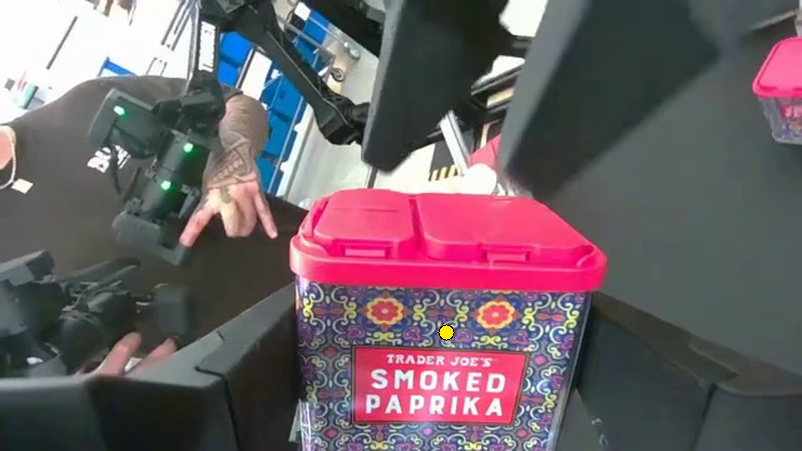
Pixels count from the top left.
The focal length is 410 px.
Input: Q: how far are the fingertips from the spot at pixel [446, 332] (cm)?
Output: 2.7
